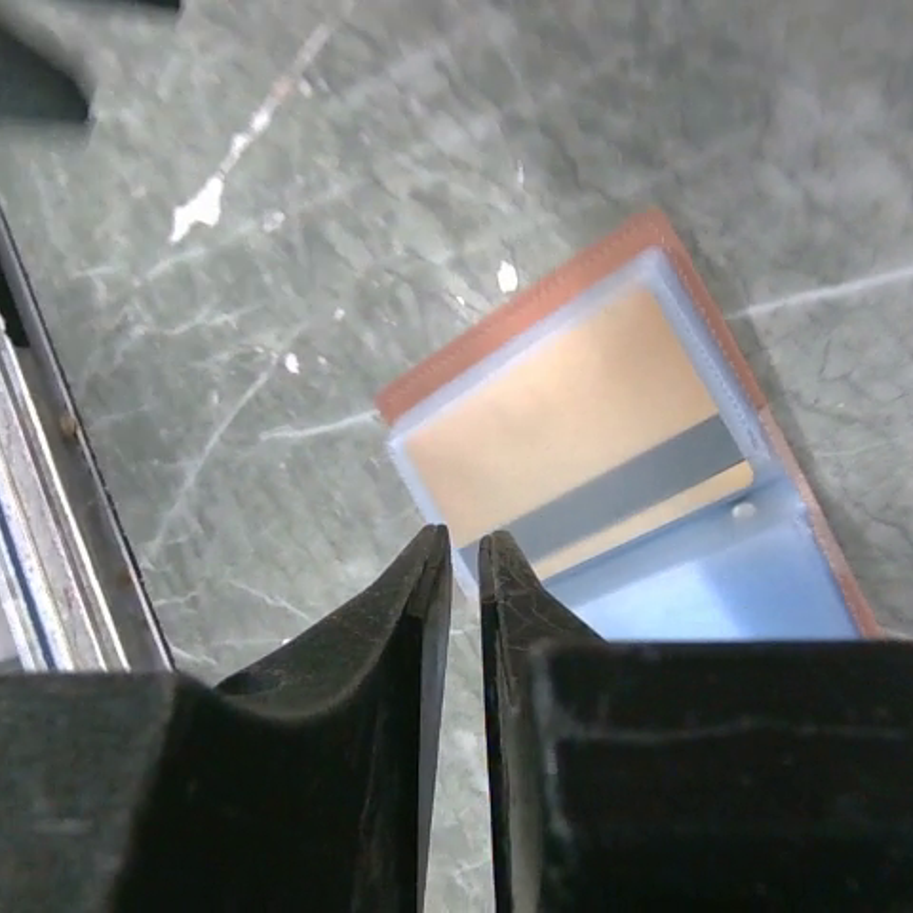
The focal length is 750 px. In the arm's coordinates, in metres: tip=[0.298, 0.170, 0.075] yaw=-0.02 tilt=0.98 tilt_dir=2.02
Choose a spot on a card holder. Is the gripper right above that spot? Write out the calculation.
Card holder: pixel (596, 423)
Where the gripper would land: (599, 507)
Error right in the image ≈ 0.000 m
Error up in the image ≈ 0.022 m
Image right, in the arm's axes = (cos(yaw), sin(yaw)) = (cos(-0.02), sin(-0.02)) = (1.000, -0.020)
Image up, in the arm's axes = (-sin(yaw), cos(yaw)) = (0.020, 1.000)
Move = error right × image right + error up × image up = 0.000 × (1.000, -0.020) + 0.022 × (0.020, 1.000) = (0.000, 0.022) m
Goal = tip + move = (0.298, 0.170) + (0.000, 0.022) = (0.298, 0.192) m
Length of the move = √(0.000² + 0.022²) = 0.022 m
Lined up (within 0.02 m)? 0.022 ≥ 0.02, so no
